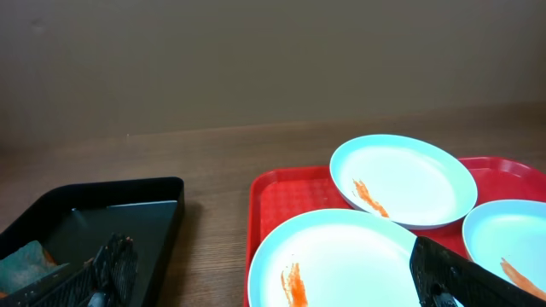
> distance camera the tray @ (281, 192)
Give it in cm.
Seen from the camera, the tray @ (281, 192) lies at a depth of 39.9 cm.
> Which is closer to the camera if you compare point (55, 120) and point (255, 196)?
Comparing how far point (55, 120) and point (255, 196) are from the camera, the nearer is point (255, 196).
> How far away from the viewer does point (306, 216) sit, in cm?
Point (306, 216) appears at a camera distance of 32.0 cm.
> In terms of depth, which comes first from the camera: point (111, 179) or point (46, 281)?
The nearer to the camera, of point (111, 179) and point (46, 281), is point (46, 281).
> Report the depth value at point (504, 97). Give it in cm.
Point (504, 97) has a depth from the camera of 64.3 cm.
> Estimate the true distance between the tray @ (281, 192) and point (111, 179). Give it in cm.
A straight line from the tray @ (281, 192) to point (111, 179) would be 29.0 cm long.
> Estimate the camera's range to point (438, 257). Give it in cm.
Seen from the camera, point (438, 257) lies at a depth of 8.1 cm.
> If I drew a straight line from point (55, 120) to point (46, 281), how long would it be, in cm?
A straight line from point (55, 120) to point (46, 281) would be 67.3 cm long.
